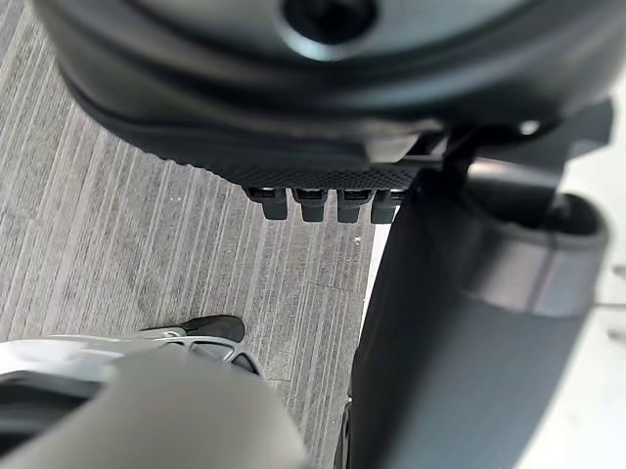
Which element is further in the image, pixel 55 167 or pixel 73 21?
pixel 55 167

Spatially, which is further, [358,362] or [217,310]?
[217,310]

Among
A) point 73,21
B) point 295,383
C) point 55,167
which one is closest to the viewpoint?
point 73,21

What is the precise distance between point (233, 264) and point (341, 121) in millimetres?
611

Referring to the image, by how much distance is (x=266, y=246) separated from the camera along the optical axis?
65.1cm

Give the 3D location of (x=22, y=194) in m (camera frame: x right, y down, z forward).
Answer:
(-0.518, -0.093, 0.494)

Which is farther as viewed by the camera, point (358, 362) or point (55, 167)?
point (55, 167)

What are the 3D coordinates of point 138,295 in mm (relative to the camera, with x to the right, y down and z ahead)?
(-354, 87, 555)

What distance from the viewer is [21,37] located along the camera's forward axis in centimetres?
51.4

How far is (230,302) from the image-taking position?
621 millimetres

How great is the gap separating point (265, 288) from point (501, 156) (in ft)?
2.070

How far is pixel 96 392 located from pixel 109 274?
1.394 ft

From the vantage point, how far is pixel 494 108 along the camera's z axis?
46mm

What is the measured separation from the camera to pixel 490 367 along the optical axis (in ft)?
0.156

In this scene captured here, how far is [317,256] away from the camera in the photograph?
69.7 cm

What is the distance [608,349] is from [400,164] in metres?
0.376

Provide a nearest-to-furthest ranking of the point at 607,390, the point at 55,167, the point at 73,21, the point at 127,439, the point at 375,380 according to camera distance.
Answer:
1. the point at 73,21
2. the point at 375,380
3. the point at 127,439
4. the point at 607,390
5. the point at 55,167

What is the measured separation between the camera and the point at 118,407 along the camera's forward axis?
167mm

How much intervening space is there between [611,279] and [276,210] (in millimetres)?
360

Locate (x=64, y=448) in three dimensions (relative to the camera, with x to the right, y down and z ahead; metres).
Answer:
(-0.113, 0.086, 0.124)

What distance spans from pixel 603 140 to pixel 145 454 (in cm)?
19.3

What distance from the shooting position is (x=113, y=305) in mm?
543

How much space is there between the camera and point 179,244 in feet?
1.912
